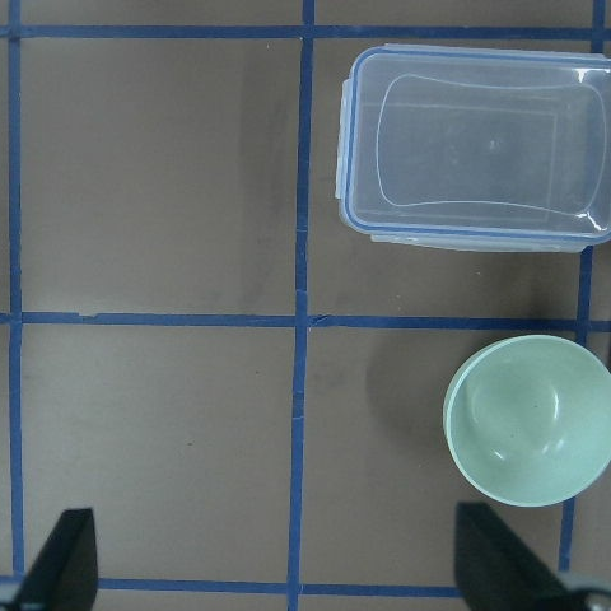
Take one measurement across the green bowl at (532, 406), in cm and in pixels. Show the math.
Actual size ≈ 13.1 cm
Opposite edges: (507, 340), (561, 501)
Size in the image = √((561 - 507)² + (501 - 340)²) = 170 px
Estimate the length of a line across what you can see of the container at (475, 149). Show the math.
Actual size ≈ 14.0 cm
Opposite edges: (479, 250), (489, 50)
Size in the image = √((489 - 479)² + (250 - 50)²) = 200 px
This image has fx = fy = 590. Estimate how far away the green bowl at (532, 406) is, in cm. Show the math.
Distance from the camera = focal length × actual size / size in the image = 590 × 13.1 / 170 = 45.5 cm
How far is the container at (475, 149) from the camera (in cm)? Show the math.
Distance from the camera = focal length × actual size / size in the image = 590 × 14.0 / 200 = 41.3 cm
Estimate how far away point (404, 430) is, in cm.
51.1
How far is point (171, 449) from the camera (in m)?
0.518
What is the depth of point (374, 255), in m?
0.499
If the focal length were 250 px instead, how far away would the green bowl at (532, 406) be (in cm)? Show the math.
Distance from the camera = focal length × actual size / size in the image = 250 × 13.1 / 170 = 19.3 cm
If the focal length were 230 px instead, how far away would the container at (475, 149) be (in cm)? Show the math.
Distance from the camera = focal length × actual size / size in the image = 230 × 14.0 / 200 = 16.1 cm
